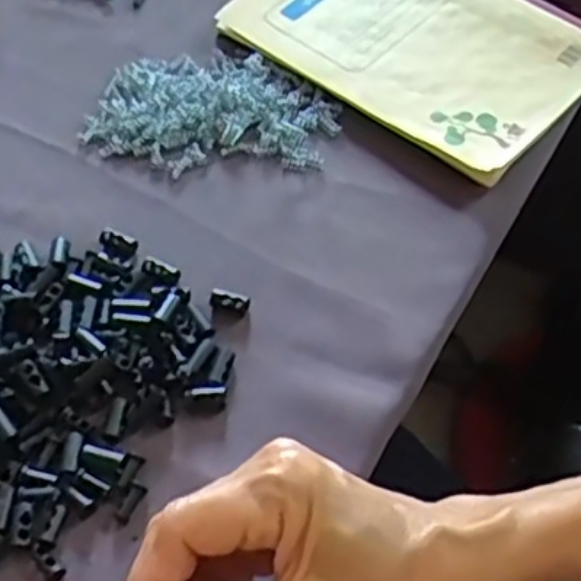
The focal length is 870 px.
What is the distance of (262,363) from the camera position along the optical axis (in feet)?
1.324

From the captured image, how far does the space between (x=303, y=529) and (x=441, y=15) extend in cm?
36.6

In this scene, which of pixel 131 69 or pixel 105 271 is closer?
pixel 105 271

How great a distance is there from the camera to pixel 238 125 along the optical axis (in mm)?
490

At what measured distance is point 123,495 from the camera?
367 mm

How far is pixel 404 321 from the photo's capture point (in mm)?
415

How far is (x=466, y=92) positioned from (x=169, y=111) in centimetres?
17.0

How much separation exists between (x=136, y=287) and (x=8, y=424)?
0.088m

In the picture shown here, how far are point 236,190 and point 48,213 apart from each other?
0.099 metres

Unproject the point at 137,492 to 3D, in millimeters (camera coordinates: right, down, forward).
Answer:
(-63, 84, 367)

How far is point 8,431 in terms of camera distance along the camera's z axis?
37.9cm

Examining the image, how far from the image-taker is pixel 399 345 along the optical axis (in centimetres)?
40.7

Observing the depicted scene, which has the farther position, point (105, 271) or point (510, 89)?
point (510, 89)

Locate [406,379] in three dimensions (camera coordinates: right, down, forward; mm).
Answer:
(54, 41, 396)

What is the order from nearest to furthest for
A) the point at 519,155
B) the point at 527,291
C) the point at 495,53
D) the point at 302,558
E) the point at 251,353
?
the point at 302,558 < the point at 251,353 < the point at 519,155 < the point at 495,53 < the point at 527,291

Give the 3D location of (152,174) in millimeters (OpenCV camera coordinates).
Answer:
(-75, -64, 479)

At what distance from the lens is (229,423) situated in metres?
0.387

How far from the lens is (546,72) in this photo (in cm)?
49.5

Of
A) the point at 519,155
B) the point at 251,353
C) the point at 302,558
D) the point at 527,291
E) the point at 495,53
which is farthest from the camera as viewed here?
the point at 527,291

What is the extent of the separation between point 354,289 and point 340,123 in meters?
0.114

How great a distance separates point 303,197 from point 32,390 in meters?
0.170

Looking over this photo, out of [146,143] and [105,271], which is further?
[146,143]

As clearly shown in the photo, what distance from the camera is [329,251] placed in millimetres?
442
